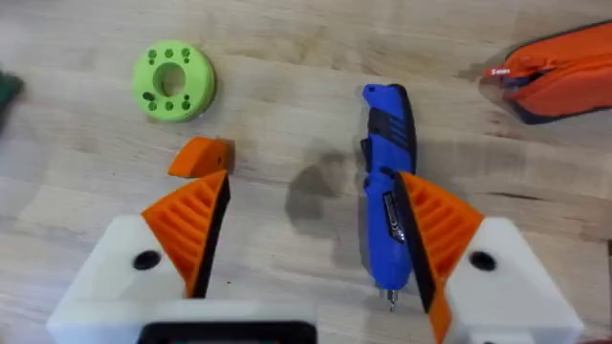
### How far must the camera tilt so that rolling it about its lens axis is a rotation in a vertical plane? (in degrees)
84

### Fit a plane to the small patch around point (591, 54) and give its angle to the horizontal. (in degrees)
31

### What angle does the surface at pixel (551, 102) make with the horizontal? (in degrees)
70

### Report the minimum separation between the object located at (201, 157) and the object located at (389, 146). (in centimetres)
14.0

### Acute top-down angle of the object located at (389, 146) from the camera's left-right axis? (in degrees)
89

